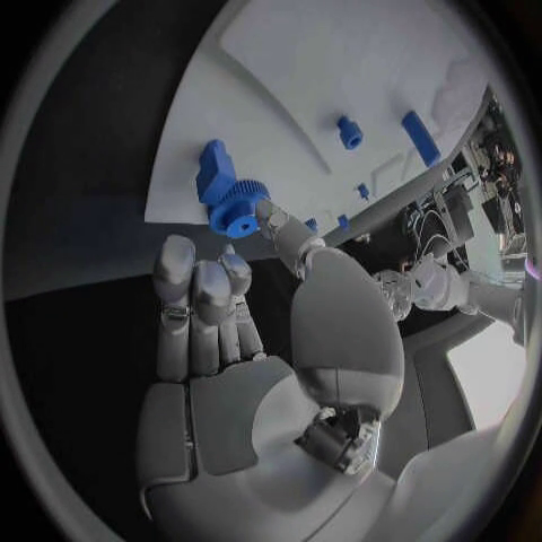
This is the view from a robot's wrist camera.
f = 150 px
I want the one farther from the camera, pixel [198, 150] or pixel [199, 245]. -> pixel [199, 245]
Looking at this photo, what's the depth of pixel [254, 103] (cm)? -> about 6.2 centimetres
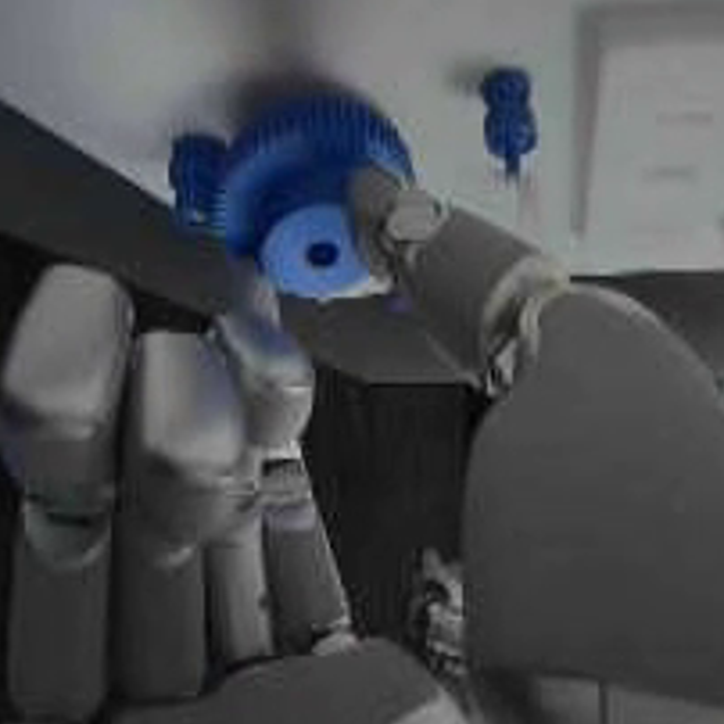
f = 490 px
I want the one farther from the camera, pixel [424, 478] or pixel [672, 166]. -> pixel [424, 478]
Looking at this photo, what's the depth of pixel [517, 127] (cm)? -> about 11.2 centimetres
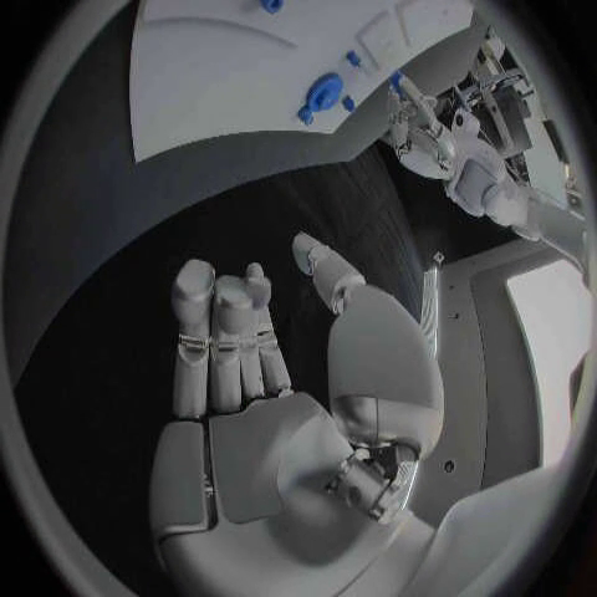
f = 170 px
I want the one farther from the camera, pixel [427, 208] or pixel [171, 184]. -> pixel [427, 208]
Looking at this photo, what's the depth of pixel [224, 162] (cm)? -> about 21.7 centimetres
